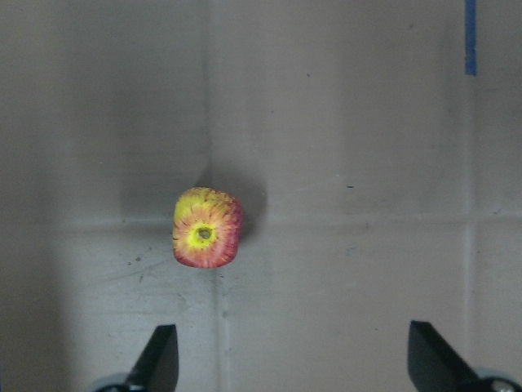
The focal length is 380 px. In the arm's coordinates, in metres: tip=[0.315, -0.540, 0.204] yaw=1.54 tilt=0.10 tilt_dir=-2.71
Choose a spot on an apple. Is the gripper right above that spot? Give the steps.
Apple: at (207, 214)
Where the gripper would land: (285, 255)
Error right in the image: about -0.062 m
Error up in the image: about 0.044 m
Image right, in the arm's axes = (cos(yaw), sin(yaw)) = (cos(1.54), sin(1.54)) = (0.031, 1.000)
Image up, in the arm's axes = (-sin(yaw), cos(yaw)) = (-1.000, 0.031)
Move = error right * image right + error up * image up = -0.062 * (0.031, 1.000) + 0.044 * (-1.000, 0.031) = (-0.046, -0.061) m
Goal = tip + move = (0.315, -0.540) + (-0.046, -0.061) = (0.269, -0.601) m
Length of the move = sqrt((-0.046)^2 + (-0.061)^2) = 0.076 m
Lined up (within 0.02 m)? 0.076 >= 0.02, so no
